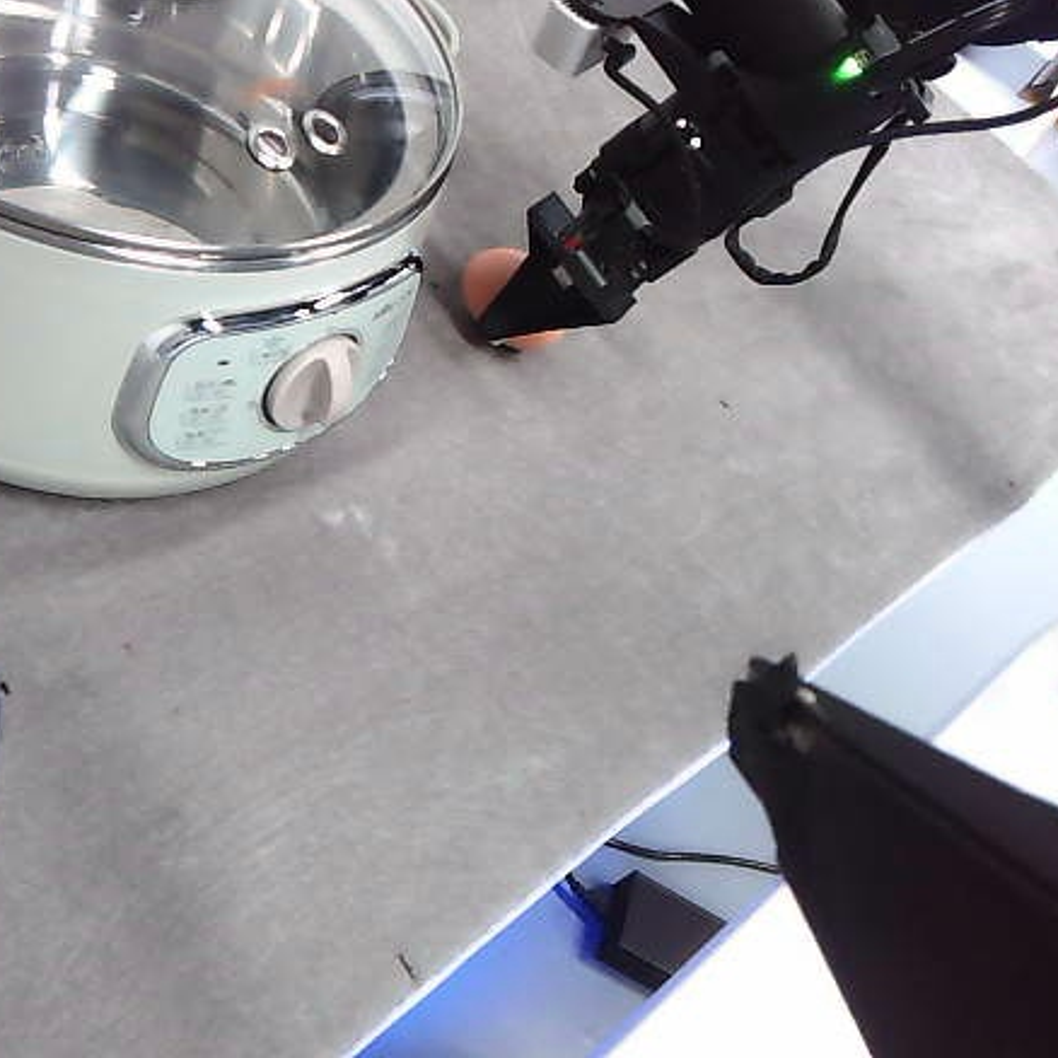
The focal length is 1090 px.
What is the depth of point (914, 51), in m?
0.374
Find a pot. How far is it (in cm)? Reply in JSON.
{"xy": [88, 175], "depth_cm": 48.7}
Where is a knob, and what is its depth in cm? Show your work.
Position in the image: (312, 392)
Edges: (265, 412), (356, 366)
Size in the image = √((356 - 265)² + (412 - 366)²) = 102 px
Physical size ≈ 3.4 cm
Depth = focal length × physical size / size in the image = 1090 × 3.4 / 102 = 36.3 cm
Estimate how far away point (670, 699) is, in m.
0.452
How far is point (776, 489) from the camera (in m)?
0.555
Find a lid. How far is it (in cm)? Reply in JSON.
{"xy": [114, 134], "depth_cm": 47.2}
